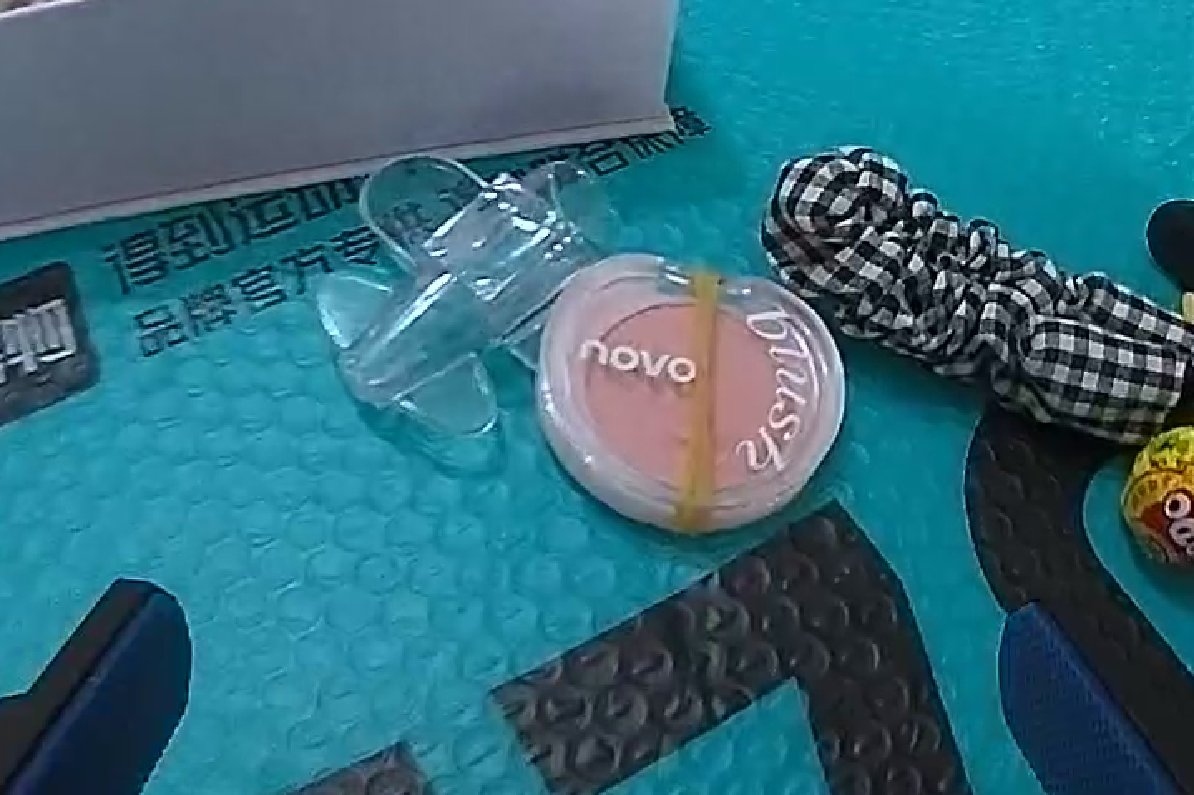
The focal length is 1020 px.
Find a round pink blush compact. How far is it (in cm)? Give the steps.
Position in the image: (686, 392)
Opposite edges: (539, 367), (838, 428)
Span in the image = √((838 − 539)² + (428 − 367)²) = 305 px
True span ≈ 5.3 cm
Depth = focal length × true span ÷ span in the image = 1020 × 5.3 ÷ 305 = 17.7 cm
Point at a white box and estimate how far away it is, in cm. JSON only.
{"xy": [419, 10], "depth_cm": 19.3}
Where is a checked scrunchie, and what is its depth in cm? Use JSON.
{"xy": [1065, 347], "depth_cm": 17.7}
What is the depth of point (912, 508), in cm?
17.6
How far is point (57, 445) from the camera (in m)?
0.17
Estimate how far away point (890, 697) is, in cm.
15.3
